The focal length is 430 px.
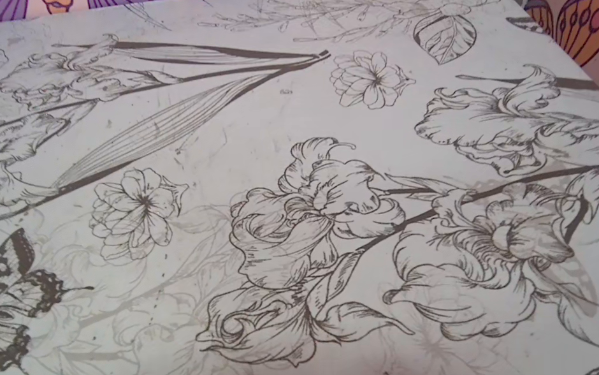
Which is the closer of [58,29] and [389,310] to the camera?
[389,310]

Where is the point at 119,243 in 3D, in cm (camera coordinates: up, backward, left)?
(-2.8, -22.1, 9.7)

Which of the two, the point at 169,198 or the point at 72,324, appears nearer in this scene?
the point at 72,324

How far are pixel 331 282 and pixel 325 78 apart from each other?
16.2cm

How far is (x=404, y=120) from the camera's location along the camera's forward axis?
286 millimetres

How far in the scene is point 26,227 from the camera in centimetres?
22.9

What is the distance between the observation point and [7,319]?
191 mm

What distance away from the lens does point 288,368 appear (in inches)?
6.93

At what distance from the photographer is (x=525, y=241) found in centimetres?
22.0

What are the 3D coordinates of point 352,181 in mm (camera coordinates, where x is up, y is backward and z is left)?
(2, -250, -29)

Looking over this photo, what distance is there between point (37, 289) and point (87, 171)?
8.0 cm

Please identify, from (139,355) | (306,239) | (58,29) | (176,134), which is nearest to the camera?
(139,355)

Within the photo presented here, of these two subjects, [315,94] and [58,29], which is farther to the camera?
[58,29]

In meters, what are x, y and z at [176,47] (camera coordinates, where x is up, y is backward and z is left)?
(0.104, -0.355, 0.101)

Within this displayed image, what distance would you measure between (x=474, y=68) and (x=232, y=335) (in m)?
0.245

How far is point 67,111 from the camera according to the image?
0.300 metres

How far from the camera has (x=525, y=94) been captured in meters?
0.298

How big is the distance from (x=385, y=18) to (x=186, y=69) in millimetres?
167

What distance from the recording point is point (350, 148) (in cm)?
26.8

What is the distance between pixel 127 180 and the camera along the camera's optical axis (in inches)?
9.97

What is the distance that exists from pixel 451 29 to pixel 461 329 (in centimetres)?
24.5

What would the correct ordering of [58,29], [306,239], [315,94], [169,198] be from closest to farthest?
1. [306,239]
2. [169,198]
3. [315,94]
4. [58,29]
